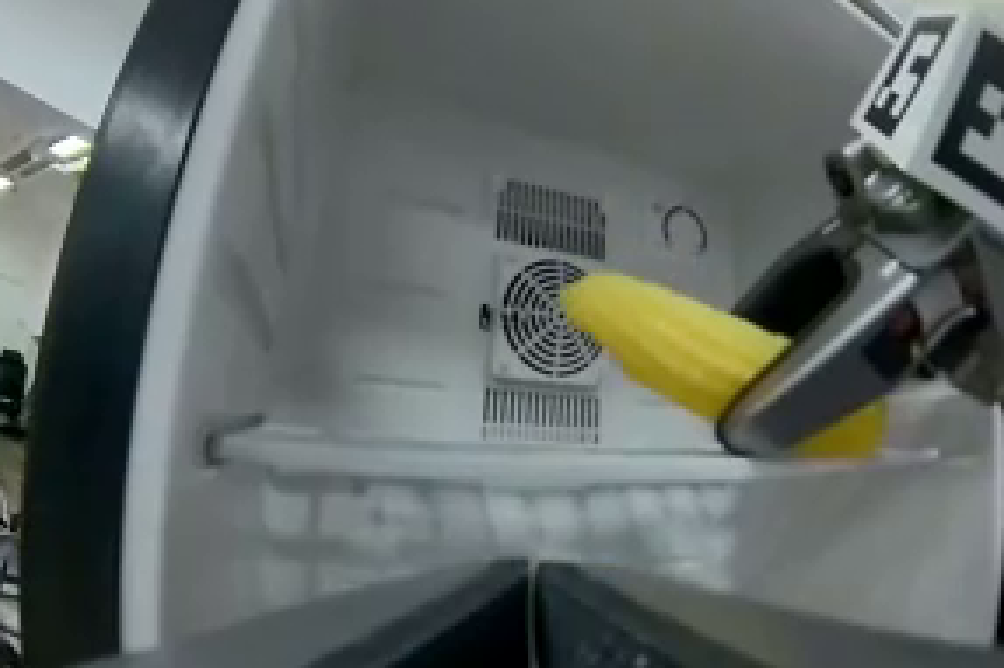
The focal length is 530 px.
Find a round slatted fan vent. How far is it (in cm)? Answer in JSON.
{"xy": [547, 344], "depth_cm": 37.2}
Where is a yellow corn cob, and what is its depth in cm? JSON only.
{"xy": [687, 351], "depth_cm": 21.2}
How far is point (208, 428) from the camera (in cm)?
12.6
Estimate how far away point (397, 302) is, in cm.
33.6
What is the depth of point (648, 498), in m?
0.38
